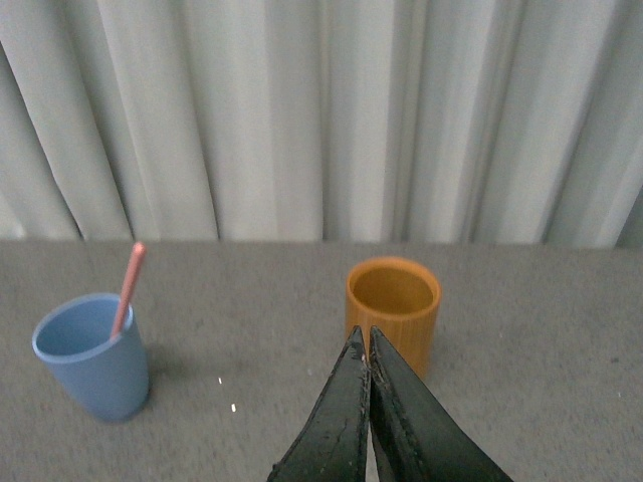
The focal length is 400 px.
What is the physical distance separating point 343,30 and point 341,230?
0.300 meters

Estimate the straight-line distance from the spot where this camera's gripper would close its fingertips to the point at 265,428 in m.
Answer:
0.320

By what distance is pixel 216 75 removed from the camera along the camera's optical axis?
1.770 feet

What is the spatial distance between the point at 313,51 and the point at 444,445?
53.1 centimetres

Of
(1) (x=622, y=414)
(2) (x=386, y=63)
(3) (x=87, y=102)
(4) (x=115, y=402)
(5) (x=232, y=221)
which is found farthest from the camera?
(5) (x=232, y=221)

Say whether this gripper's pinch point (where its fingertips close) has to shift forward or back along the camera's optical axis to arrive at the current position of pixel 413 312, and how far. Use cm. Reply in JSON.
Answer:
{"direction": "forward", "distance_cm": 29.3}

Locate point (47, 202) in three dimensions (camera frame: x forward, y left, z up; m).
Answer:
(0.627, 0.434, 0.069)

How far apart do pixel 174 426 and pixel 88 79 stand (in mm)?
472

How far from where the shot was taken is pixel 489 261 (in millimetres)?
601

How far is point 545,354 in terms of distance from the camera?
0.445 meters

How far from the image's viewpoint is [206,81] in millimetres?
548

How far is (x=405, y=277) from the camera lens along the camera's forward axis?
0.383 metres

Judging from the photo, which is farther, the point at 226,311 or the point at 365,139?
the point at 365,139

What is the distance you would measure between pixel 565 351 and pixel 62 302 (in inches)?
24.90

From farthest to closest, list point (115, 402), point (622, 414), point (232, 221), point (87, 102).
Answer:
1. point (232, 221)
2. point (87, 102)
3. point (622, 414)
4. point (115, 402)

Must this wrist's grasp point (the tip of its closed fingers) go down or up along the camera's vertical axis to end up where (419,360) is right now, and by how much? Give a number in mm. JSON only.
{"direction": "down", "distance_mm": 79}

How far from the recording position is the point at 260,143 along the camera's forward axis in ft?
1.849

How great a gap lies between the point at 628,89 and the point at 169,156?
638 mm

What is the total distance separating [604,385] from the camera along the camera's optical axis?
0.411 metres

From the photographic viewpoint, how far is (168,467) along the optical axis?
1.135 feet

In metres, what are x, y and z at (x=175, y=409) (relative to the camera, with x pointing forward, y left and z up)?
(0.394, 0.145, -0.162)

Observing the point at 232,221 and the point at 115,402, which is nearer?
the point at 115,402

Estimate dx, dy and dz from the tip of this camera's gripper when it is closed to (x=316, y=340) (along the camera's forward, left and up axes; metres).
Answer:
(0.369, 0.014, -0.089)

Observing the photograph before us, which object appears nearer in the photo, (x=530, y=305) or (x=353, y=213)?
(x=530, y=305)

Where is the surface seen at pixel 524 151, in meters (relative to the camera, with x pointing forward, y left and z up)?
(0.584, -0.298, 0.139)

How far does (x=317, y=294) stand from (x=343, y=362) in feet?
1.502

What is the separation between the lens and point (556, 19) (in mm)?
494
